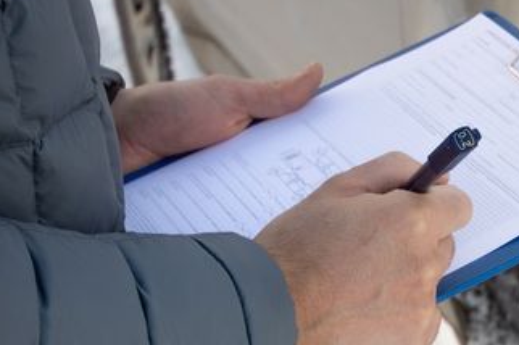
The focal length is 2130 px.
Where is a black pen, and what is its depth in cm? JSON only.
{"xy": [444, 158], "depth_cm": 105.4}
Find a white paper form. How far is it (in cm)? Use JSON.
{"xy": [406, 121], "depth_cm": 118.6}
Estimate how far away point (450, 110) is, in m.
1.19
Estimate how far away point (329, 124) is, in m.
1.20
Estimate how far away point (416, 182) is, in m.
1.07
